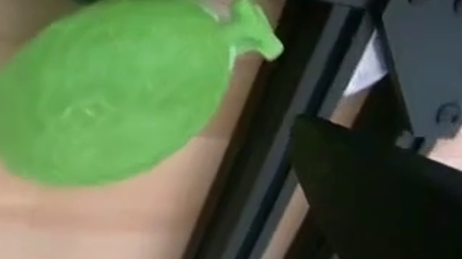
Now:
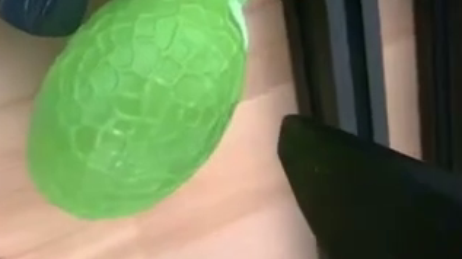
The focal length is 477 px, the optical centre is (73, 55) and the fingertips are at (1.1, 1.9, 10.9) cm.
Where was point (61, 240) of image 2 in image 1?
out of view
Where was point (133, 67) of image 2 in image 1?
[133, 62]
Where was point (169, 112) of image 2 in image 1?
[141, 117]
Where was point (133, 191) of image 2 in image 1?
[72, 169]
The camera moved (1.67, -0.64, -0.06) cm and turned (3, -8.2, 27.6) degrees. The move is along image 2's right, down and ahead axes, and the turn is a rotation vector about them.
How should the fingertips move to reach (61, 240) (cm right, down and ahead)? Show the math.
Same point in image 1: out of view, so can't triangulate
Depth by eye ≈ 17.1 cm
Right of the camera = (x − centre x) × depth / focal length = (61 − 73) × 17.1 / 477 = -0.4 cm
Down from the camera = (y − centre y) × depth / focal length = (240 − 55) × 17.1 / 477 = 6.6 cm
From the fingertips = (right, down, depth) − fingertips = (-0.4, 6.6, 17.1) − (1.1, 1.9, 10.9) = (-1.5, 4.7, 6.2) cm
Between the fingers? no
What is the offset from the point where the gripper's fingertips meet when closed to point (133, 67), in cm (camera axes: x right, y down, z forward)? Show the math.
Same point in image 1: (133, 62)
Lens distortion: small
With the camera's turn undone = (133, 62) rotated by (-3, 8.2, -27.6) degrees = (204, 41)
Disparity in x = 204 − 133 = 71 px
Pixels from centre = 204 − 73 = 131 px
Depth = (focal length × move right − pixels from centre × move ahead) / disparity = (477 × 1.67 − 131 × (-0.06)) / 71 = (796.59 − (-7.86)) / 71 = 804.45 / 71 = 11.3 cm
Right of the camera = (x − centre x) × depth / focal length = (133 − 73) × 11.3 / 477 = 1.4 cm
Down from the camera = (y − centre y) × depth / focal length = (67 − 55) × 11.3 / 477 = 0.3 cm
From the fingertips = (right, down, depth) − fingertips = (1.4, 0.3, 11.3) − (1.1, 1.9, 10.9) = (0.3, -1.6, 0.4) cm
Between the fingers? maybe
